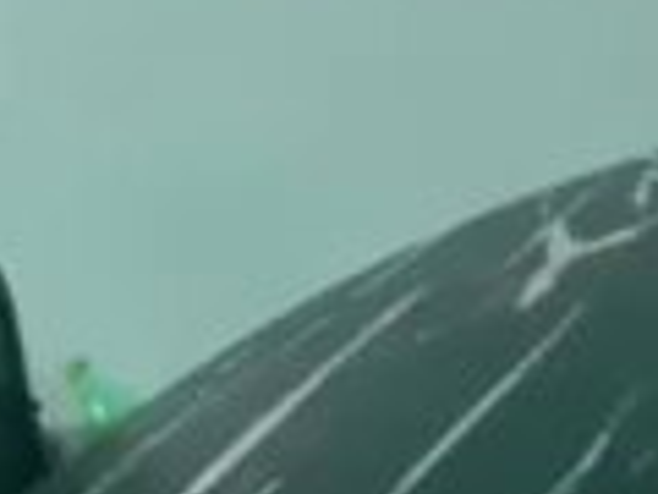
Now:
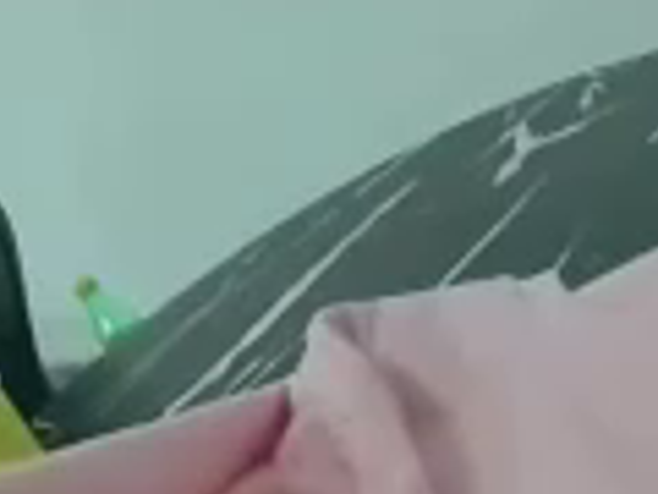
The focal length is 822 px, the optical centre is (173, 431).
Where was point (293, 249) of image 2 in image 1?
[278, 361]
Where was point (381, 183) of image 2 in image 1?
[387, 281]
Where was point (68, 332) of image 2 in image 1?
[62, 407]
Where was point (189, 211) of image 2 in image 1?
[204, 275]
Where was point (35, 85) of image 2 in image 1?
[47, 133]
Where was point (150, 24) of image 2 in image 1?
[163, 74]
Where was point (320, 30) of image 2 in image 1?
[344, 85]
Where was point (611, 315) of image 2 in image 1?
out of view
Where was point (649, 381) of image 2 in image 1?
out of view
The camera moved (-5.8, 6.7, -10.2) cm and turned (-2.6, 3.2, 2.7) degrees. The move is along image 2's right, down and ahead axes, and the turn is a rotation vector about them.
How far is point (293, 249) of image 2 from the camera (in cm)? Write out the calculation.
In image 1: (278, 361)
Lens distortion: small
Corrected for the turn = (278, 361) rotated by (2.6, -3.2, -2.7) degrees = (228, 320)
Parallax in y = 320 - 249 = 71 px
Pixels from centre = 320 - 431 = -111 px
Depth = (focal length × move down - pixels from centre × move ahead) / parallax = (822 × 6.7 - (-111) × (-10.2)) / 71 = (5507.4 - 1132.2) / 71 = 4375.2 / 71 = 61.6 cm
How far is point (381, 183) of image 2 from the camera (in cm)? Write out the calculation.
In image 1: (387, 281)
Lens distortion: too large to triangulate
Depth ≈ 61.1 cm
